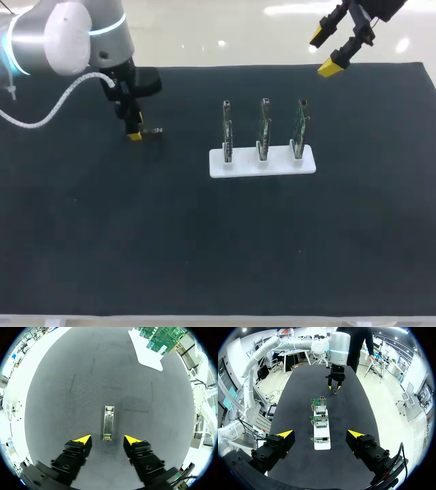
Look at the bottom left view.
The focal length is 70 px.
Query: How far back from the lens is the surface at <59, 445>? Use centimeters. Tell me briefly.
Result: Somewhere near 10.6 centimetres.
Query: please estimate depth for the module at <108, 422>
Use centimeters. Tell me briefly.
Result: It's roughly 11.8 centimetres from the lens.
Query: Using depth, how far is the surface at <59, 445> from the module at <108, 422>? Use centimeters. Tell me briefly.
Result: Roughly 11.3 centimetres in a straight line.
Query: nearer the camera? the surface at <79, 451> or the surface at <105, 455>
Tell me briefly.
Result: The surface at <79, 451>, by the look of it.
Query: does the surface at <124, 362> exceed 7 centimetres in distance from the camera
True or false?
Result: True.
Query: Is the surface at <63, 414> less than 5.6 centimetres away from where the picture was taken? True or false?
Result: False.
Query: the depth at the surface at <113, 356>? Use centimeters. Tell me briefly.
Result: That's 13.3 centimetres.
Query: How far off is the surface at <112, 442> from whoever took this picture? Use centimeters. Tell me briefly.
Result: I'd estimate 11.8 centimetres.
